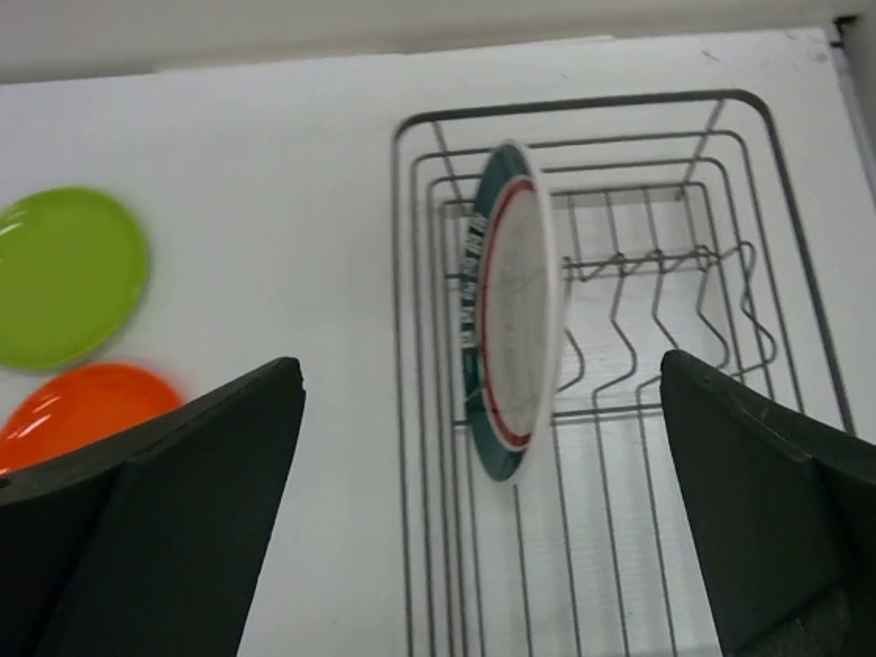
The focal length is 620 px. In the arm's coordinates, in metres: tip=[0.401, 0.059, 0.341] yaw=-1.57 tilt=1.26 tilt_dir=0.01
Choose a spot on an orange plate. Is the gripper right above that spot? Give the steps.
Orange plate: pixel (96, 400)
Where the gripper would land: (507, 463)
Gap right in the picture ≈ -0.305 m
Gap up in the picture ≈ 0.055 m
Picture right, in the arm's axes = (cos(yaw), sin(yaw)) = (cos(-1.57), sin(-1.57)) = (0.001, -1.000)
Picture up, in the arm's axes = (-sin(yaw), cos(yaw)) = (1.000, 0.001)
Move = gap right * picture right + gap up * picture up = -0.305 * (0.001, -1.000) + 0.055 * (1.000, 0.001) = (0.055, 0.305) m
New position = tip + move = (0.401, 0.059) + (0.055, 0.305) = (0.456, 0.364) m
Length of the move = sqrt(0.055^2 + 0.305^2) = 0.310 m
Lined up (within 0.02 m)? 0.310 >= 0.02, so no
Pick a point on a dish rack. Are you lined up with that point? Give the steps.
Dish rack: pixel (567, 562)
Where the gripper would land: (507, 463)
Gap right in the picture ≈ 0.037 m
Gap up in the picture ≈ -0.055 m
Picture right, in the arm's axes = (cos(yaw), sin(yaw)) = (cos(-1.57), sin(-1.57)) = (0.001, -1.000)
Picture up, in the arm's axes = (-sin(yaw), cos(yaw)) = (1.000, 0.001)
Move = gap right * picture right + gap up * picture up = 0.037 * (0.001, -1.000) + (-0.055) * (1.000, 0.001) = (-0.055, -0.037) m
New position = tip + move = (0.401, 0.059) + (-0.055, -0.037) = (0.346, 0.022) m
Length of the move = sqrt((-0.055)^2 + (-0.037)^2) = 0.066 m
Lined up (within 0.02 m)? 0.066 >= 0.02, so no
